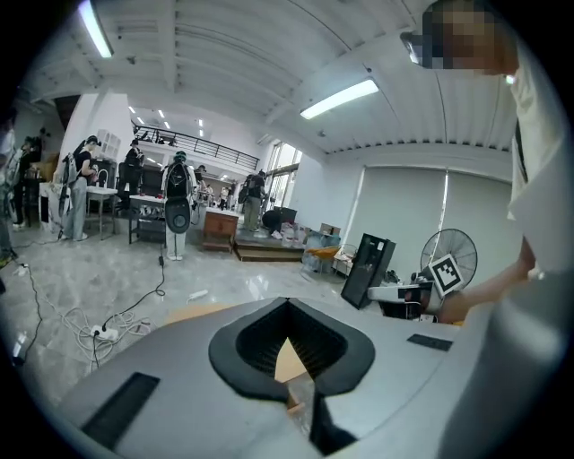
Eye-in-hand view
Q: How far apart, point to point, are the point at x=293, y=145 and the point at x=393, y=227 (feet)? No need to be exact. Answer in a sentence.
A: They're about 10 ft apart.
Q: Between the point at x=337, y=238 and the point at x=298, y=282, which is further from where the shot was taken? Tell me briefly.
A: Looks like the point at x=337, y=238.
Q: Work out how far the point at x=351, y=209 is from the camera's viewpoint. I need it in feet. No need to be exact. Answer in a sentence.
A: I'd estimate 10 ft.
